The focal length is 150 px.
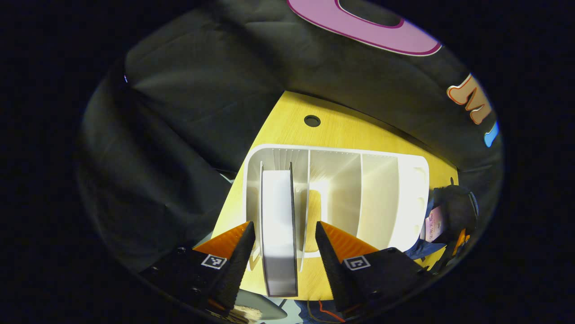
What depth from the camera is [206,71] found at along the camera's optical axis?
249 millimetres

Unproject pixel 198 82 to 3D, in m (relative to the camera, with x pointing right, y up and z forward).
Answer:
(-0.241, 0.254, 0.265)

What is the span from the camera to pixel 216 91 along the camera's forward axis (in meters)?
0.332

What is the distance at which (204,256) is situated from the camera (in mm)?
62

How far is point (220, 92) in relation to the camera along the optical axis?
1.128 ft

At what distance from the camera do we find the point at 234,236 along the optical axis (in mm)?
104

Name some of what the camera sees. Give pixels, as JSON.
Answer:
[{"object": "white bookshelf", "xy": [341, 180]}]

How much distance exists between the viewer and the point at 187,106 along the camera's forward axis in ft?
1.034

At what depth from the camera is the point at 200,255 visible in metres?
0.061

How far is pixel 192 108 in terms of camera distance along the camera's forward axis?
0.331 metres
